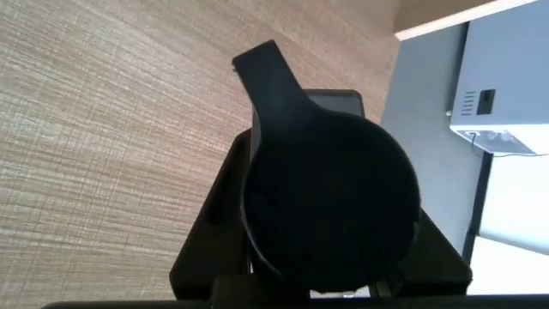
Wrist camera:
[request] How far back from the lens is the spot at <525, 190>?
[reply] 198.5 cm
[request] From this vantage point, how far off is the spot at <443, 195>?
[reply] 191.8 cm
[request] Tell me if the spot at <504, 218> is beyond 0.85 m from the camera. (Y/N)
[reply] Y
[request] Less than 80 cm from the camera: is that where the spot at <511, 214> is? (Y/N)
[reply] N
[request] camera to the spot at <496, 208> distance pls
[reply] 211.5 cm
